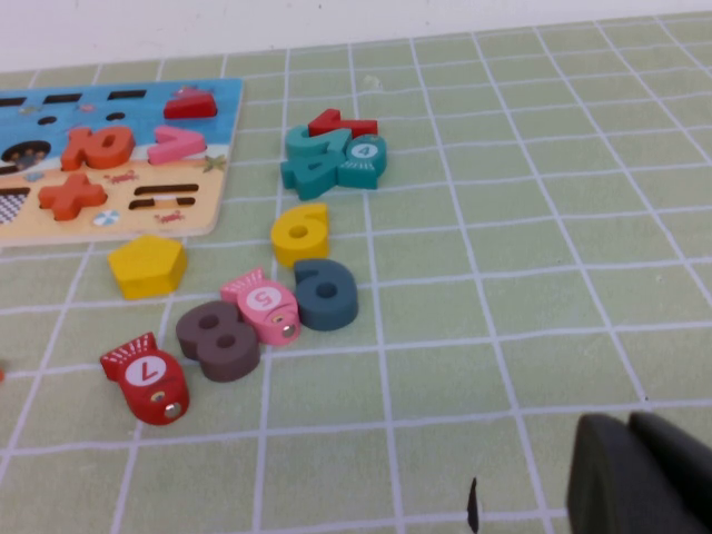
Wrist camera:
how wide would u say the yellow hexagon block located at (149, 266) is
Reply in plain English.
Roughly 0.036 metres.
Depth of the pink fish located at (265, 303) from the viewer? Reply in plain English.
About 0.310 metres.
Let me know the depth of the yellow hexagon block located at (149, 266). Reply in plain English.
0.331 metres or so.
